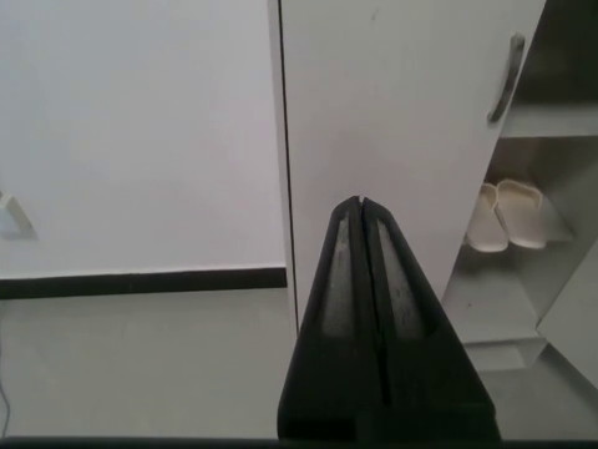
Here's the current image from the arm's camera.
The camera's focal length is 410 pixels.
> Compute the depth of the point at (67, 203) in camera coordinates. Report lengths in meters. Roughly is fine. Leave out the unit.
0.82
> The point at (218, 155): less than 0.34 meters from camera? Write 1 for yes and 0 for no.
0
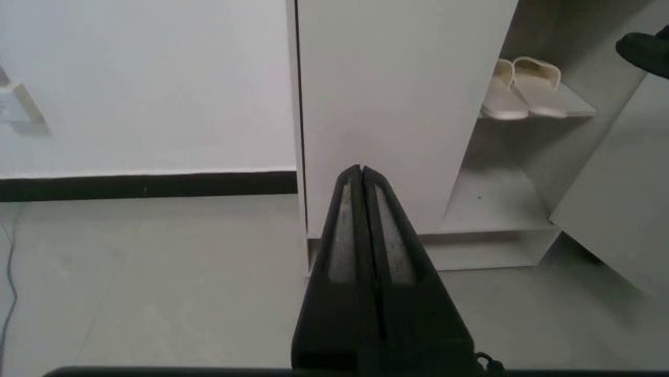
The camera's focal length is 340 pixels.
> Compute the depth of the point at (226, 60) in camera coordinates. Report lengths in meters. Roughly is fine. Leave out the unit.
0.63
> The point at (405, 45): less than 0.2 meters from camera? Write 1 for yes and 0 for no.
0
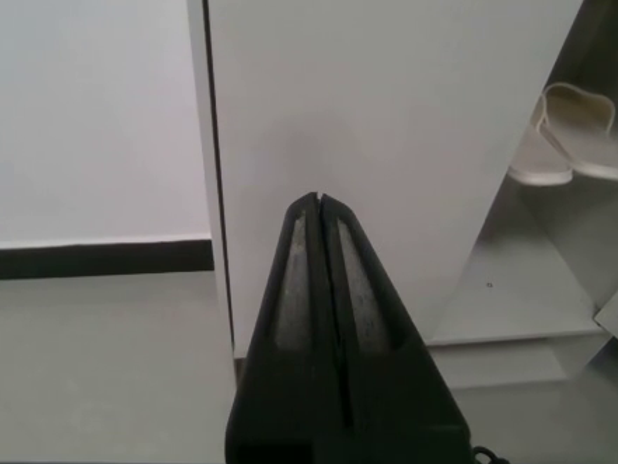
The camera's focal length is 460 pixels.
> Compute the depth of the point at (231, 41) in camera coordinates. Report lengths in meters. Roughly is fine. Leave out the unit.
0.26
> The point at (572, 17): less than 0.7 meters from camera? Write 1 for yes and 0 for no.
1
